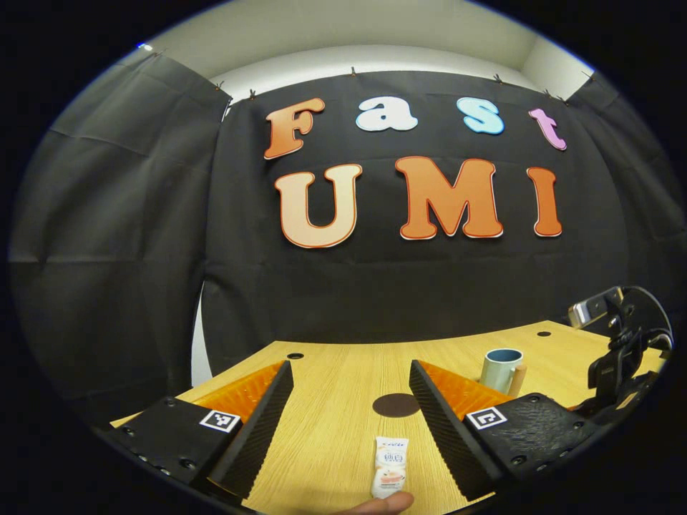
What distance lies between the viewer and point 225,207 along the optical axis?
357 millimetres

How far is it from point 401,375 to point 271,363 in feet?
0.61

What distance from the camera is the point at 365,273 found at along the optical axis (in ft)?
1.15

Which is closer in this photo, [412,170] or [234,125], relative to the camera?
[412,170]

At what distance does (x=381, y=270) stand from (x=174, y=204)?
1.261 ft

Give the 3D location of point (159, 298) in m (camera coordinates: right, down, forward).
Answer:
(-0.311, 0.076, 0.288)

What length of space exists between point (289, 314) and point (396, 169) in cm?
32.5

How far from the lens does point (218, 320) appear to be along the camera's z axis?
0.34 metres

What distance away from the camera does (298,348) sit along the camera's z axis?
0.35 m

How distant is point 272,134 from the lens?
0.38 m

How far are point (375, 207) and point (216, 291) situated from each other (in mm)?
305

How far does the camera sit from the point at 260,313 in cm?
36.8

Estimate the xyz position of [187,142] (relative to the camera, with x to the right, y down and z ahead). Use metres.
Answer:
(-0.326, -0.276, 0.339)

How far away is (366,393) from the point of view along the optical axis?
0.21 metres

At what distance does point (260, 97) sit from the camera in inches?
15.98
